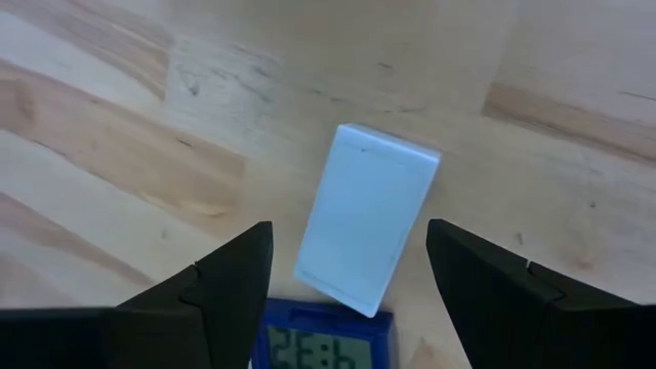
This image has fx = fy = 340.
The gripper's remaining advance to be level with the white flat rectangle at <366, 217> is 0.6 cm.
